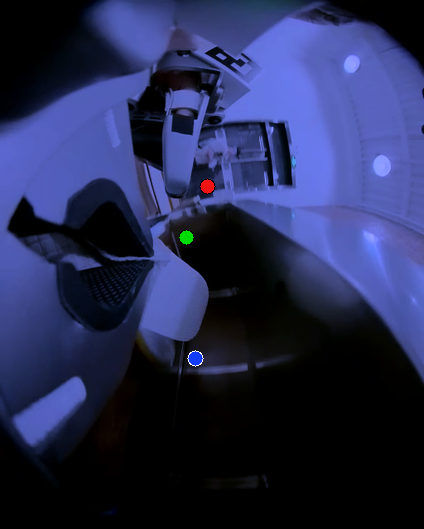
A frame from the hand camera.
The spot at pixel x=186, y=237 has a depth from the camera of 1.6 ft.
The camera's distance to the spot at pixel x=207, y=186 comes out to 10.1 ft.
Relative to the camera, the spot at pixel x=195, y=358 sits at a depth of 1.2 ft.
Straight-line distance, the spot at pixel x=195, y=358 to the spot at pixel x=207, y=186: 11.8 ft.
